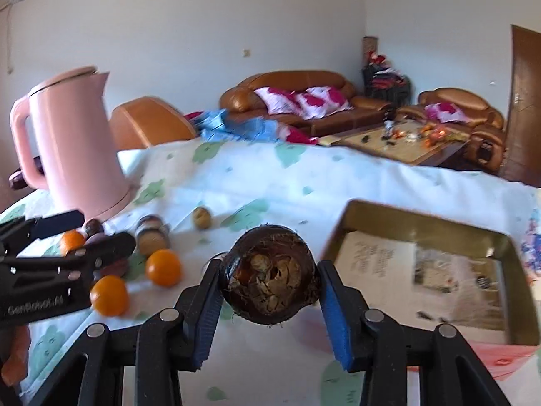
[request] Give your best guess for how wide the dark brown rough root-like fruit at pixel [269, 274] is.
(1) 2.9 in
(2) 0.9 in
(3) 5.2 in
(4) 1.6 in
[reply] 4
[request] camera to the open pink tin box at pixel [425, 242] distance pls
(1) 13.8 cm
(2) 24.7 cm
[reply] 2
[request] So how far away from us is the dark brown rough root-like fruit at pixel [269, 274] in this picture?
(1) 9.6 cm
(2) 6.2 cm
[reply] 1
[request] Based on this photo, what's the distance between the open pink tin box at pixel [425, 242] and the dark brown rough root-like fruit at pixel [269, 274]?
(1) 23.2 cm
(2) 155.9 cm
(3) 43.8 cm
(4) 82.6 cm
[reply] 1
